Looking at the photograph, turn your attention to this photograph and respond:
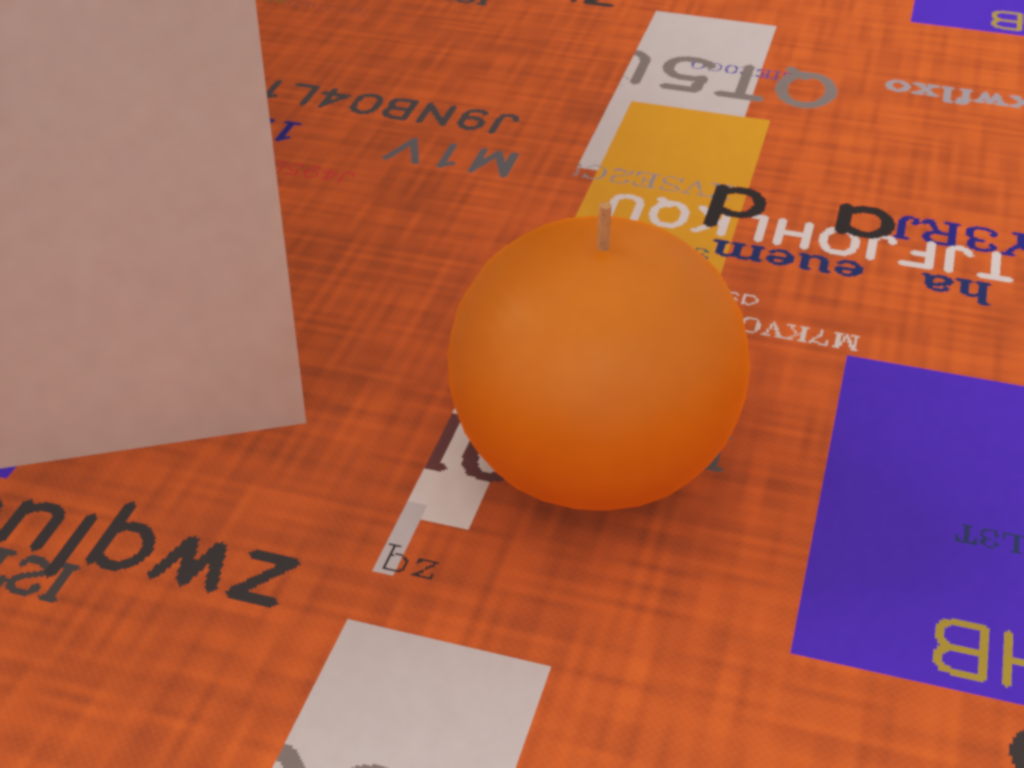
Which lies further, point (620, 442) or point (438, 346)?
point (438, 346)

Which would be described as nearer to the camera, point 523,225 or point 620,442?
point 620,442

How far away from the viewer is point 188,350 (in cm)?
32.0

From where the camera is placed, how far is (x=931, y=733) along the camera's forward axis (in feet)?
0.891

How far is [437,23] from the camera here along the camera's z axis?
50.6cm

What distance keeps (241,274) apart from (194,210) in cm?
1.9

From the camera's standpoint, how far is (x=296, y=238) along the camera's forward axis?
40.1 cm

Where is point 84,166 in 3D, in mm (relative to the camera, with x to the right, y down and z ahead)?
(-85, -43, 286)

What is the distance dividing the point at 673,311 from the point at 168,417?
122 mm

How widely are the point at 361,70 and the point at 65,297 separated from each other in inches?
7.86

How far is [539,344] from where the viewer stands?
0.282 metres

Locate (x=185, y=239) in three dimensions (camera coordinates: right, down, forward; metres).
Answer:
(-0.069, -0.030, 0.302)

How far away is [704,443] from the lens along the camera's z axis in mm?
292

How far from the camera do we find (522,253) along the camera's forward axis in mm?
296

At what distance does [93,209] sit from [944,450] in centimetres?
19.7

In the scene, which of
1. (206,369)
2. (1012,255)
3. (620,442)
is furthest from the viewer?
(1012,255)

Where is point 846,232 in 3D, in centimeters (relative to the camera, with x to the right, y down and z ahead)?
(9.4, -4.3, 40.4)

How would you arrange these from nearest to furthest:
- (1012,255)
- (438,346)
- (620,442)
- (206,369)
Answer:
1. (620,442)
2. (206,369)
3. (438,346)
4. (1012,255)

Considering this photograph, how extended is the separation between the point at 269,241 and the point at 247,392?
1.63 inches

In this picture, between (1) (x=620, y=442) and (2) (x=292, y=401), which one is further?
(2) (x=292, y=401)

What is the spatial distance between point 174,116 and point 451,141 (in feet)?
0.548

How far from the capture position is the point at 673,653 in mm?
287

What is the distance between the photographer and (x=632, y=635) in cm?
29.0
